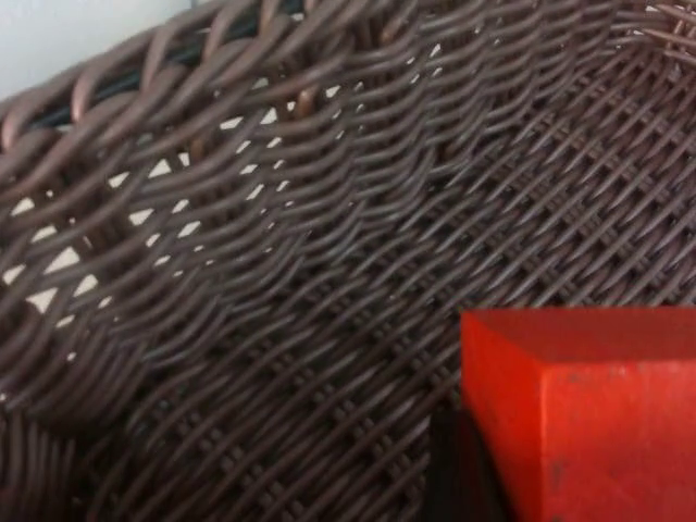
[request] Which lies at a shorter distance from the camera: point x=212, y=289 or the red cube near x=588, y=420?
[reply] the red cube near x=588, y=420
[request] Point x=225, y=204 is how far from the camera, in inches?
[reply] approximately 5.1 in
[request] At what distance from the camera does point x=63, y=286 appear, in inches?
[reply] approximately 4.5 in
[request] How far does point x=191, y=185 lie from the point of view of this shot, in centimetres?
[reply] approximately 12.1 cm
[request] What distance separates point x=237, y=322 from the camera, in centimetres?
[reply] approximately 15.0 cm
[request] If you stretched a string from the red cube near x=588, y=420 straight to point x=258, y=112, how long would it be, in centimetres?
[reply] approximately 7.7 cm
